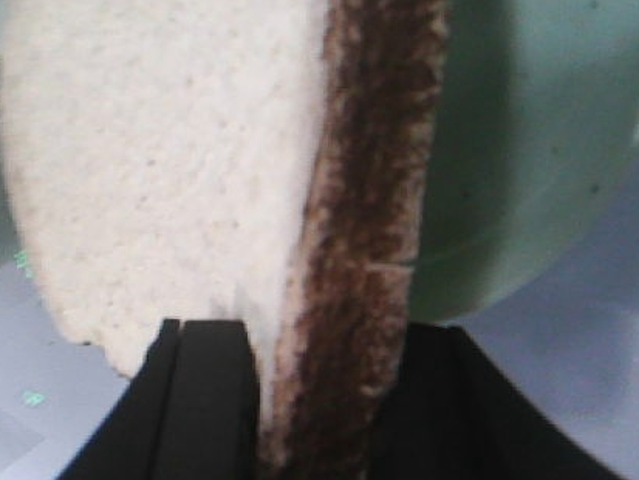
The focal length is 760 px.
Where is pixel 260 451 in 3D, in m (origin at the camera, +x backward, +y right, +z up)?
(-0.094, -0.007, -0.026)

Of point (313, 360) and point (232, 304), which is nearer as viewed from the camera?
point (313, 360)

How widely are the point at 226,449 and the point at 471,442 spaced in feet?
0.092

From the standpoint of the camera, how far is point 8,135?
0.192 metres

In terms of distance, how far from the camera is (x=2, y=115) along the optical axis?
0.192 meters

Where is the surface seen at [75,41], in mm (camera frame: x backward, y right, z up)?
(-164, -53, 43)

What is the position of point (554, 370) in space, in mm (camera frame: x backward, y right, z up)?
(-158, 48, -27)

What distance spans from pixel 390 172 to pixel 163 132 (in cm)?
7.2

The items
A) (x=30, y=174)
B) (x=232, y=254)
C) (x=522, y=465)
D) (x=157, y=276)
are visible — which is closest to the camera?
(x=522, y=465)

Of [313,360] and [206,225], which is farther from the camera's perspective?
[206,225]

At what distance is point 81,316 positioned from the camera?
0.184 meters

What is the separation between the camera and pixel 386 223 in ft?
0.288

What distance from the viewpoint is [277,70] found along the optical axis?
0.100 metres

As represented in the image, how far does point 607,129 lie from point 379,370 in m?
0.059

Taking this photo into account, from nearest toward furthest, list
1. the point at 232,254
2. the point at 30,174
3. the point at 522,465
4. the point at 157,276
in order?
the point at 522,465 → the point at 232,254 → the point at 157,276 → the point at 30,174

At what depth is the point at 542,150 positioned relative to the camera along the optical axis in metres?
0.130

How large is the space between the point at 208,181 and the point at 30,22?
0.076 meters

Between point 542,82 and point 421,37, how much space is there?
0.155 feet

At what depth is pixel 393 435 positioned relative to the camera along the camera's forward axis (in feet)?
0.295

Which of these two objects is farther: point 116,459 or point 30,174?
point 30,174

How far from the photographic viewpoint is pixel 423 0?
82 mm

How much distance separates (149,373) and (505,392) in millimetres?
46

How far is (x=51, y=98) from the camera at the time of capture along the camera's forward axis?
0.174 metres
